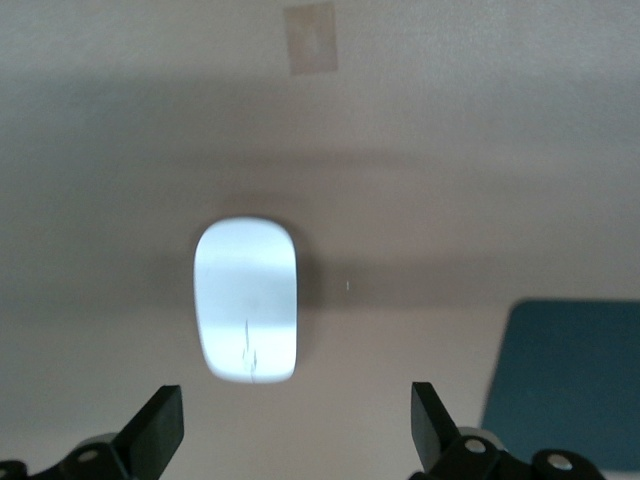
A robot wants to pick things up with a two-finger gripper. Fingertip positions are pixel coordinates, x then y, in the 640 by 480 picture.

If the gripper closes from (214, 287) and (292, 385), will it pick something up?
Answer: No

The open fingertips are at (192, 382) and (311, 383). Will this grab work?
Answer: No

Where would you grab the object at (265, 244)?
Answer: [[184, 302], [316, 305]]

